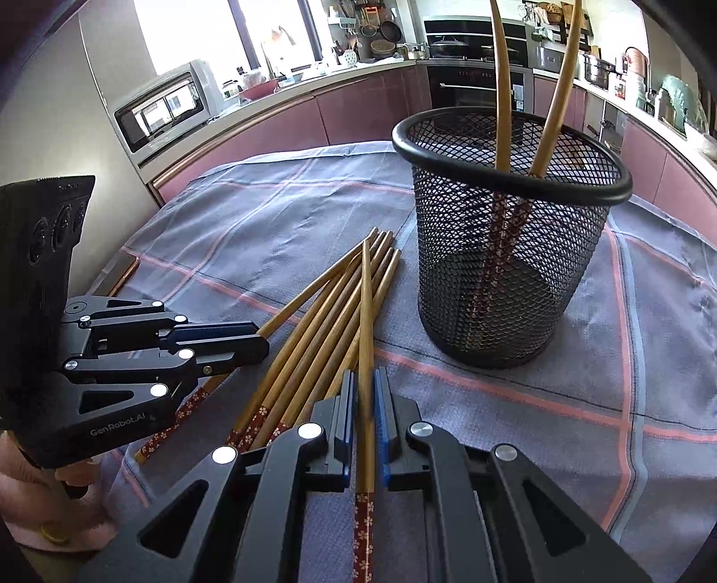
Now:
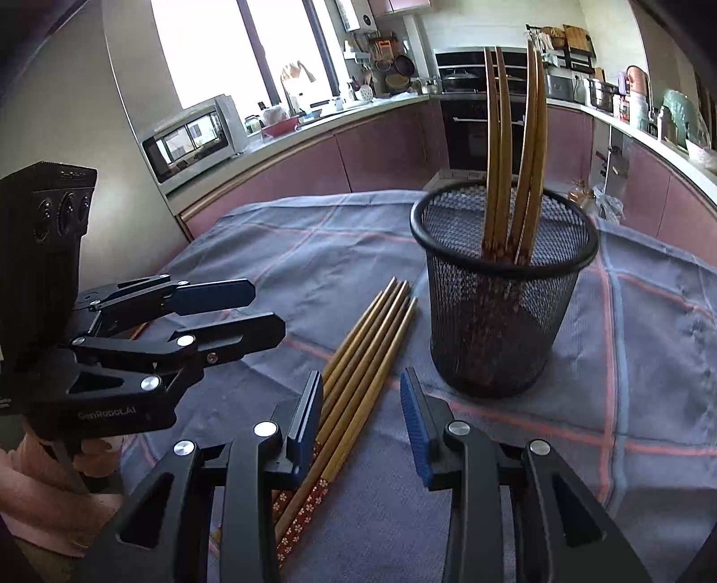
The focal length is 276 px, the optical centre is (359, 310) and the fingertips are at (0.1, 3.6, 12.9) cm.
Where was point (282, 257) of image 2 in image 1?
[251, 212]
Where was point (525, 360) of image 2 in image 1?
[533, 323]
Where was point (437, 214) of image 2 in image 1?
[429, 136]
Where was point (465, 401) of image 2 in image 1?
[462, 372]
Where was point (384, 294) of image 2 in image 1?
[363, 246]
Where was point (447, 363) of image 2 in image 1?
[438, 325]
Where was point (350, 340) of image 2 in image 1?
[323, 299]
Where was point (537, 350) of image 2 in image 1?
[549, 312]
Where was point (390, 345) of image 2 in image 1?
[369, 305]
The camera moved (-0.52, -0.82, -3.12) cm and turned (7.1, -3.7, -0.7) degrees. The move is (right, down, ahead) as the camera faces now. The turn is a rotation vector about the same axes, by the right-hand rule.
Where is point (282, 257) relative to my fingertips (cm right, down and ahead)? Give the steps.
Same point in image 1: (251, 212)
Lens distortion: too large to triangulate
Estimated depth ≈ 31.3 cm
Right of the camera ≈ -9.2 cm
Down from the camera ≈ -6.2 cm
Offset = (right, down, depth) - fingertips = (-9.2, -6.2, 31.3) - (0.1, 3.6, 12.9) = (-9.3, -9.8, 18.4) cm
Between the fingers? no
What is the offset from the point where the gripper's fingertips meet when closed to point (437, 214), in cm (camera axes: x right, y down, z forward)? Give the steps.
Same point in image 1: (429, 136)
Lens distortion: too large to triangulate
Estimated depth ≈ 13.5 cm
Right of the camera ≈ 4.1 cm
Down from the camera ≈ -5.0 cm
Offset = (right, down, depth) - fingertips = (4.1, -5.0, 13.5) - (0.1, 3.6, 12.9) = (4.0, -8.6, 0.6) cm
Between the fingers? no
